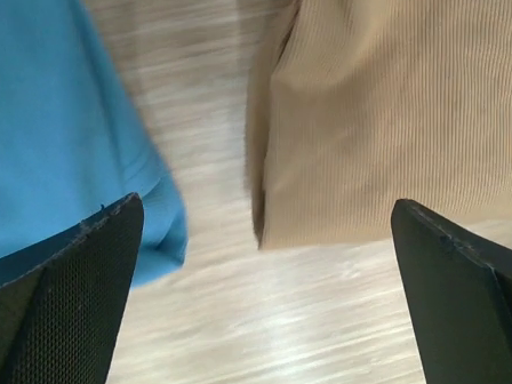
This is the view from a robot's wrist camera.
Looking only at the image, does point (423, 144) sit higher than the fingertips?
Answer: yes
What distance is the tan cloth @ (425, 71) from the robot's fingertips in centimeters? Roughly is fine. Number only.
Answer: 9
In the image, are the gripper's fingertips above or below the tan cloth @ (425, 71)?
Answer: below
